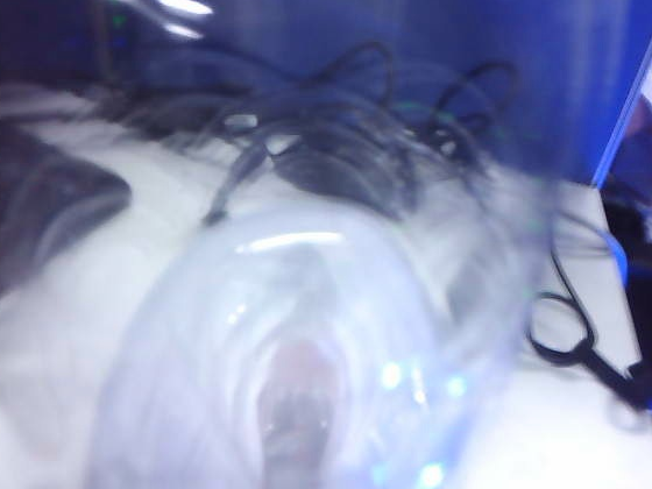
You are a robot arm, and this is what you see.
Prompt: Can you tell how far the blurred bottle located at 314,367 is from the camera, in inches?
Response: 8.8

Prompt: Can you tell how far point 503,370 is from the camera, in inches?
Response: 9.8

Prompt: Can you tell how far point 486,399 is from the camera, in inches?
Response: 9.3

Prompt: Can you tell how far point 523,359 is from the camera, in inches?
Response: 10.1

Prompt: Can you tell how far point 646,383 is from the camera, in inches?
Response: 9.4

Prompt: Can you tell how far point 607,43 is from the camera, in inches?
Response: 13.6

